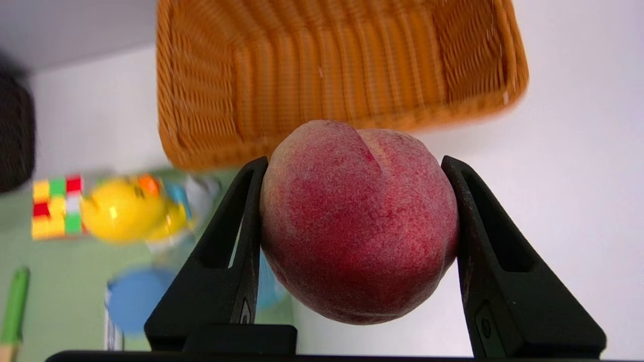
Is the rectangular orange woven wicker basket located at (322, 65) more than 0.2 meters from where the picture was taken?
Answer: yep
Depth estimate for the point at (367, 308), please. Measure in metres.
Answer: 0.094 meters
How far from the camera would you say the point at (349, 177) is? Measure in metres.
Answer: 0.095 meters
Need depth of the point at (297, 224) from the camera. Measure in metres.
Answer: 0.095 meters
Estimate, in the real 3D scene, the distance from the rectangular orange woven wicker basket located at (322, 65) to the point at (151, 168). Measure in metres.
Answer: 0.223 meters
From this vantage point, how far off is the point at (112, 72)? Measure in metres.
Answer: 0.416 meters
